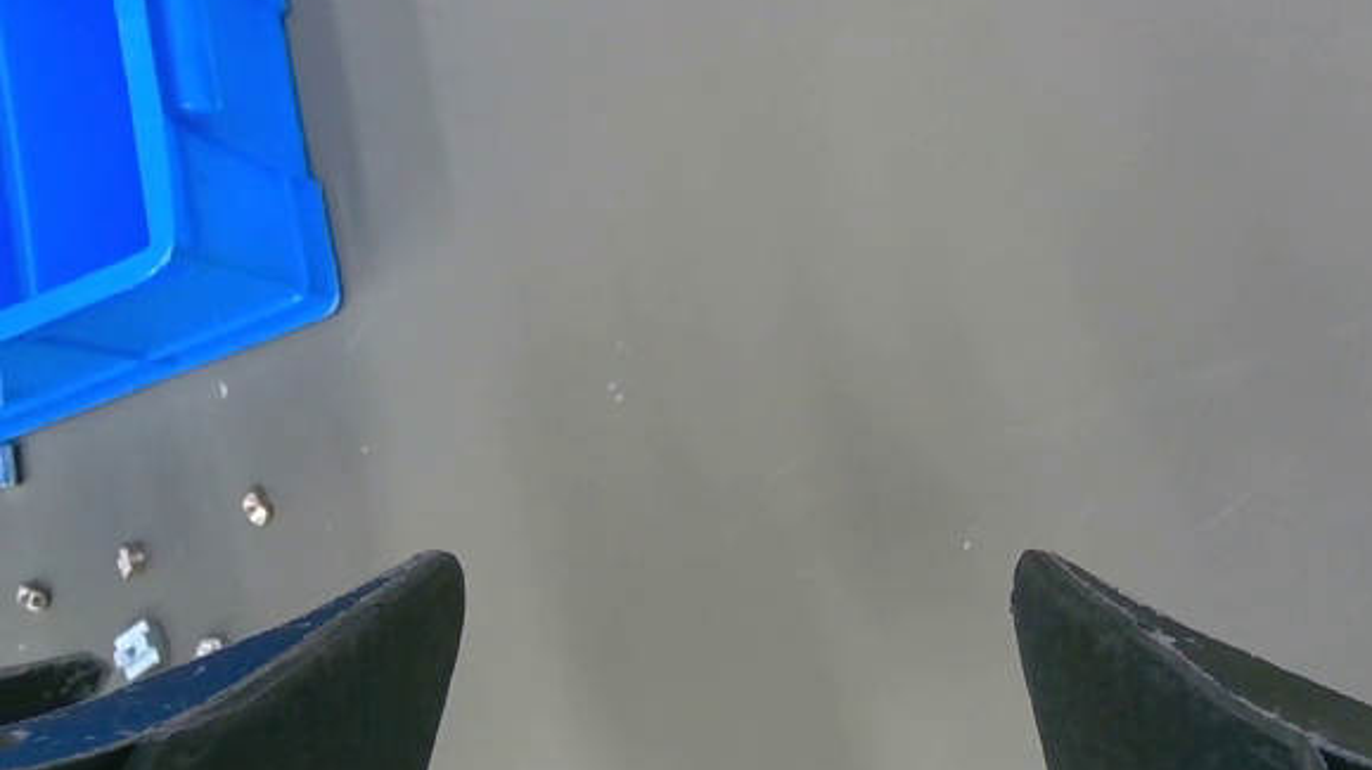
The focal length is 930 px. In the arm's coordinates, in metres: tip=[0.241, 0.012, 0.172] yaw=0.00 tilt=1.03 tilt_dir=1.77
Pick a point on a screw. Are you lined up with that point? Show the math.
Screw: pixel (254, 505)
Spot straight below the gripper: (891, 565)
Offset right in the picture ~ -0.258 m
Offset up in the picture ~ 0.022 m
Picture right, in the arm's axes = (cos(yaw), sin(yaw)) = (cos(0.00), sin(0.00)) = (1.000, 0.000)
Picture up, in the arm's axes = (-sin(yaw), cos(yaw)) = (0.000, 1.000)
Move = offset right * picture right + offset up * picture up = -0.258 * (1.000, 0.000) + 0.022 * (0.000, 1.000) = (-0.258, 0.022) m
New position = tip + move = (0.241, 0.012) + (-0.258, 0.022) = (-0.017, 0.034) m
Length of the move = sqrt((-0.258)**2 + 0.022**2) = 0.259 m
Lined up (within 0.02 m)? 0.259 >= 0.02, so no
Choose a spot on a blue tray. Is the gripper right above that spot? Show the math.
Blue tray: pixel (167, 240)
Spot straight below the gripper: (891, 565)
Offset right in the picture ~ -0.214 m
Offset up in the picture ~ 0.100 m
Picture right, in the arm's axes = (cos(yaw), sin(yaw)) = (cos(0.00), sin(0.00)) = (1.000, 0.000)
Picture up, in the arm's axes = (-sin(yaw), cos(yaw)) = (0.000, 1.000)
Move = offset right * picture right + offset up * picture up = -0.214 * (1.000, 0.000) + 0.100 * (0.000, 1.000) = (-0.214, 0.100) m
New position = tip + move = (0.241, 0.012) + (-0.214, 0.100) = (0.027, 0.112) m
Length of the move = sqrt((-0.214)**2 + 0.100**2) = 0.236 m
Lined up (within 0.02 m)? 0.236 >= 0.02, so no
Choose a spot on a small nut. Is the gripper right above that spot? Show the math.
Small nut: pixel (129, 555)
Spot straight below the gripper: (891, 565)
Offset right in the picture ~ -0.322 m
Offset up in the picture ~ 0.001 m
Picture right, in the arm's axes = (cos(yaw), sin(yaw)) = (cos(0.00), sin(0.00)) = (1.000, 0.000)
Picture up, in the arm's axes = (-sin(yaw), cos(yaw)) = (0.000, 1.000)
Move = offset right * picture right + offset up * picture up = -0.322 * (1.000, 0.000) + 0.001 * (0.000, 1.000) = (-0.322, 0.001) m
New position = tip + move = (0.241, 0.012) + (-0.322, 0.001) = (-0.081, 0.013) m
Length of the move = sqrt((-0.322)**2 + 0.001**2) = 0.322 m
Lined up (within 0.02 m)? 0.322 >= 0.02, so no
